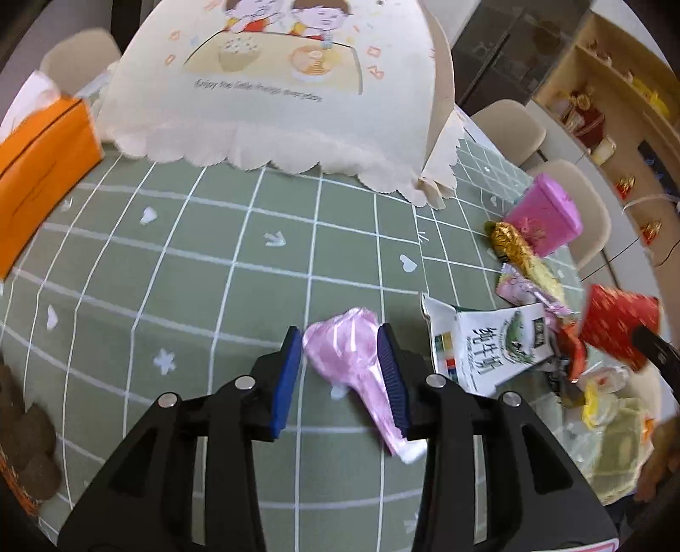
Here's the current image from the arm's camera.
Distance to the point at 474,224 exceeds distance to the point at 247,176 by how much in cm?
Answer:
7.0
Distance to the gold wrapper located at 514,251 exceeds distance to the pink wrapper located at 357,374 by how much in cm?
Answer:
9.4
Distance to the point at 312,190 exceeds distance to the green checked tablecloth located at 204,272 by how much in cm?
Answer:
5.9
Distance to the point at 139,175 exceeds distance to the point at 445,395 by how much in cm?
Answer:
9.3
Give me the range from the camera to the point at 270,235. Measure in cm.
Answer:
17.3
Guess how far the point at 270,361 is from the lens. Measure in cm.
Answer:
9.0
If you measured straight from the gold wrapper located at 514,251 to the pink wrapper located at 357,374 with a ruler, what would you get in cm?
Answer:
21.6
